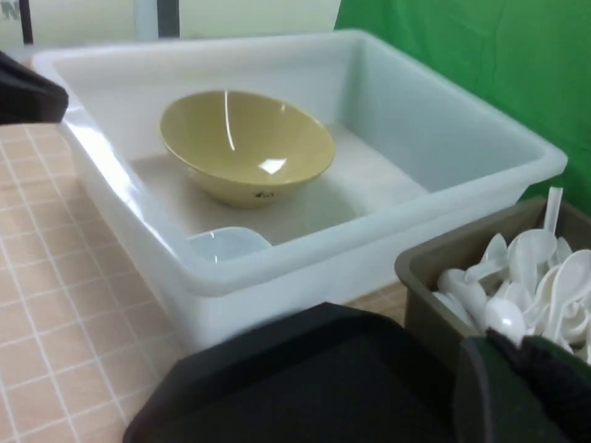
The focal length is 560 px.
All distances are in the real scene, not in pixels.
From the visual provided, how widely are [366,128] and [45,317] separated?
583 mm

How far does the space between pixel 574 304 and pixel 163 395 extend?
0.400 metres

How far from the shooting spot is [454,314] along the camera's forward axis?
509 mm

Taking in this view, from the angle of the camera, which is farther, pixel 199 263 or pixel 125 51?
pixel 125 51

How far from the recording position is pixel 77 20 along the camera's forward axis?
3.644 feet

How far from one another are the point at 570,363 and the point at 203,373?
40.9cm

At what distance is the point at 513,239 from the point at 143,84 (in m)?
0.484

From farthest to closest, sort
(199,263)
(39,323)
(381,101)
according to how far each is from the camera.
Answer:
(381,101) → (39,323) → (199,263)

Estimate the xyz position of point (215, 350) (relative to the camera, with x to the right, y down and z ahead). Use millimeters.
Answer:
(-70, 112, 484)

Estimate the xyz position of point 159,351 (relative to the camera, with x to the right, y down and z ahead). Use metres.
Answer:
(-0.126, 0.121, 0.518)

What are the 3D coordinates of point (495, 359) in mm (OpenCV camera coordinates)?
(35, 24, 97)

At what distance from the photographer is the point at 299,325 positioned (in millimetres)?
527

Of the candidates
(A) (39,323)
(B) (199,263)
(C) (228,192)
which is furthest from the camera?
(C) (228,192)

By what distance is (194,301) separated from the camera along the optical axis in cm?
44.2

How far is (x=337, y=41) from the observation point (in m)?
0.860

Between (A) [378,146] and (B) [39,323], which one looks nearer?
(B) [39,323]

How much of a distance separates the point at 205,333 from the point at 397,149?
0.511 metres

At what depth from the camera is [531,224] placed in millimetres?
663

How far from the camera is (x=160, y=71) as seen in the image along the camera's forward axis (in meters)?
0.718

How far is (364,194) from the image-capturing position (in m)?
0.800

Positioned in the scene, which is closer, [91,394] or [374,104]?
[91,394]

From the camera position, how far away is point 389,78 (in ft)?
2.832

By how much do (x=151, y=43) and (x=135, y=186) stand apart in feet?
0.986
